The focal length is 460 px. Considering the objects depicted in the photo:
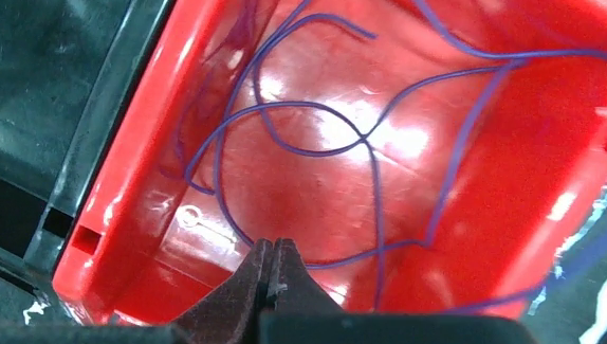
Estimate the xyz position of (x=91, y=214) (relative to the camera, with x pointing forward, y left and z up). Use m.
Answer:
(0.120, 0.056, -0.011)

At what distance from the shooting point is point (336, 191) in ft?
0.65

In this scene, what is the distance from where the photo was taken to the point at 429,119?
0.632 ft

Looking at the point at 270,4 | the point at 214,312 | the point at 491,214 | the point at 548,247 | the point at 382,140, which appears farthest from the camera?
the point at 382,140

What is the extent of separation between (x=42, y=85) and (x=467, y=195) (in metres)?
0.18

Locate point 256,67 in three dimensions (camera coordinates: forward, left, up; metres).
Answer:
(0.189, 0.019, 0.042)

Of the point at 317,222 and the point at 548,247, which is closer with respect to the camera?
the point at 548,247

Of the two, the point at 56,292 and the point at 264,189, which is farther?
the point at 264,189

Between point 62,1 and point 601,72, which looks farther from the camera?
point 62,1

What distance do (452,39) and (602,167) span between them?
77 millimetres

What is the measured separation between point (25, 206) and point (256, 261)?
13.0cm

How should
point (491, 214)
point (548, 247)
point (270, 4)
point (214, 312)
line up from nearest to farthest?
point (214, 312)
point (548, 247)
point (491, 214)
point (270, 4)

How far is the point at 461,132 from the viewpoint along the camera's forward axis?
0.19m

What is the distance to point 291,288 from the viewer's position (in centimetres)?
9.5

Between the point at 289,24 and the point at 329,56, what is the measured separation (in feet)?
0.07

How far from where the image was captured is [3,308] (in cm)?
20.9

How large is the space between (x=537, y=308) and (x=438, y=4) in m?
0.14

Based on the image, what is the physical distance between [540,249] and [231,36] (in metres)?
0.11

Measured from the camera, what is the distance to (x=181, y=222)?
0.20 m

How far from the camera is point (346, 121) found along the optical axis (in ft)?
0.63

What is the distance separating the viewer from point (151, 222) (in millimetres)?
163

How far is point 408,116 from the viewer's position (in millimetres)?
193

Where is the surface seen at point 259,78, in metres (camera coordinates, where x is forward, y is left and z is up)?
(0.190, 0.018, 0.038)
